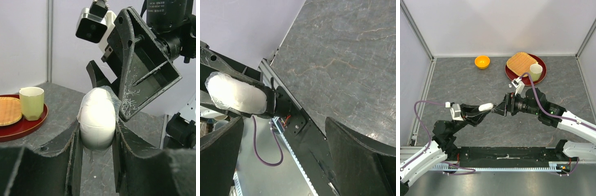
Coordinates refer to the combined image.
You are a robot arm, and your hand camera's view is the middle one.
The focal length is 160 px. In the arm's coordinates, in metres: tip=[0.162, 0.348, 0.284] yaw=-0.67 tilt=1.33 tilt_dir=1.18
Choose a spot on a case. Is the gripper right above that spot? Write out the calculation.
Case: pixel (236, 94)
Where the gripper would land: (383, 137)
Gap right in the picture ≈ -0.009 m
Gap up in the picture ≈ 0.017 m
Picture right, in the arm's axes = (cos(yaw), sin(yaw)) = (cos(-0.67), sin(-0.67)) = (0.784, -0.621)
Picture up, in the arm's axes = (-sin(yaw), cos(yaw)) = (0.621, 0.784)
Move = gap right × picture right + gap up × picture up = -0.009 × (0.784, -0.621) + 0.017 × (0.621, 0.784) = (0.004, 0.019) m
New position = tip + move = (0.162, 0.348) + (0.004, 0.019) = (0.166, 0.367) m
Length of the move = √(0.004² + 0.019²) = 0.019 m
Lined up (within 0.02 m)? 0.019 < 0.02, so yes
